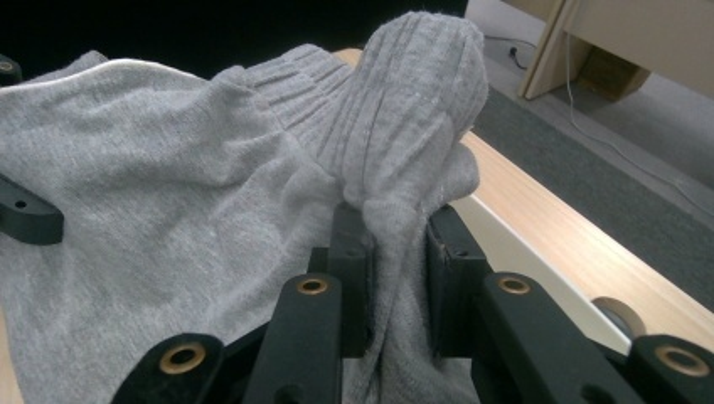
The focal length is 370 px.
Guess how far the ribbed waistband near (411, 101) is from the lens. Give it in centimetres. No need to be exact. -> Maybe 10 cm.
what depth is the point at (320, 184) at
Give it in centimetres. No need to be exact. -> 11 cm or so.
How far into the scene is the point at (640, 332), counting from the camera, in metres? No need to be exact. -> Approximately 0.32 m.
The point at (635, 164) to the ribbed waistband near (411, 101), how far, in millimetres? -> Close to 1683 mm.
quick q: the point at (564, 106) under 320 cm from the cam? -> Yes.
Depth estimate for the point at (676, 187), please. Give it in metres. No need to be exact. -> Approximately 1.33 m.
